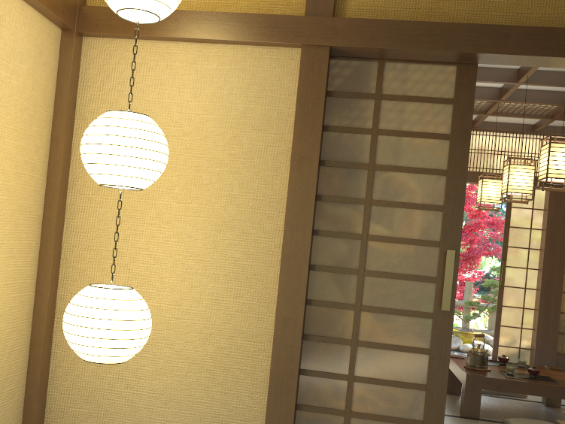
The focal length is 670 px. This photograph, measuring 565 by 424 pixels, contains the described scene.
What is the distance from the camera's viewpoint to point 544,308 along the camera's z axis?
825 cm

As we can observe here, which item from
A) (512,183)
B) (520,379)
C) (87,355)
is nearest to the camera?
(87,355)

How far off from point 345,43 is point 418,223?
96 centimetres

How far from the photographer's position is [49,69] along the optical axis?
3306 mm

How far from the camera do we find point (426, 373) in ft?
11.0

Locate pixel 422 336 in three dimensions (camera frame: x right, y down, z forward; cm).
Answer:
(70, 63, 337)

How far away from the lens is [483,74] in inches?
247

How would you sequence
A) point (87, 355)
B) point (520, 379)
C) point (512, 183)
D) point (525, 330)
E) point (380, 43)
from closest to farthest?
point (87, 355), point (380, 43), point (520, 379), point (512, 183), point (525, 330)

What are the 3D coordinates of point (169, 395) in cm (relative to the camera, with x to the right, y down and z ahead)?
(-57, 94, 335)

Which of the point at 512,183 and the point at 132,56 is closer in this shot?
the point at 132,56

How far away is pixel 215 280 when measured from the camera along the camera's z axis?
336cm

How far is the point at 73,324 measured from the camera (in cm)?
256

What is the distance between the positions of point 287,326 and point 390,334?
21.1 inches

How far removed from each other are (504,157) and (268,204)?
19.4 ft

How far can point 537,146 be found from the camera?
8466mm

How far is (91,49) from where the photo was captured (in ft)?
11.4

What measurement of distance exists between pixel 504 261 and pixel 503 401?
8.81 ft

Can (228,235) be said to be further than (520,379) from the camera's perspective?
No

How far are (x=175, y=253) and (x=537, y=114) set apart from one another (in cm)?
556

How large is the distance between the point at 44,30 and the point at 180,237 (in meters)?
1.21

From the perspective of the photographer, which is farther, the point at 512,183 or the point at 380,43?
the point at 512,183

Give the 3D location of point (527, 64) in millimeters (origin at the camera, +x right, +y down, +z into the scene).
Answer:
(1186, -717, 3334)

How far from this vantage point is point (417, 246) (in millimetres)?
3396
